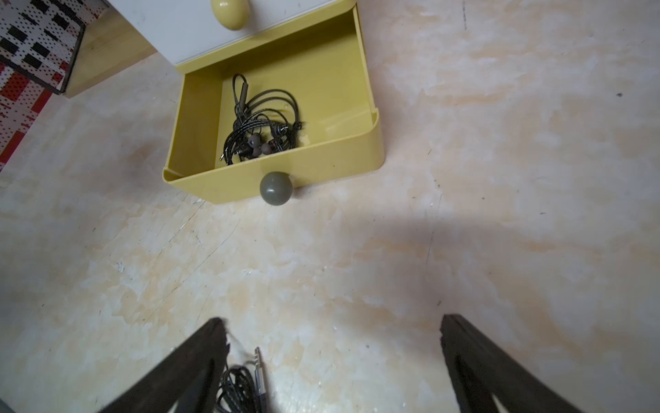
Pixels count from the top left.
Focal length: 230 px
Input: the move, not forward, that aims the claw at the yellow knob at (232, 22)? Round it. Spell it out.
Output: Left eight centimetres; up thirteen centimetres.
Input: If I'm looking through this camera, how far away is the yellow knob at (232, 22)? Round it. Spell it out.
Output: Nineteen centimetres.
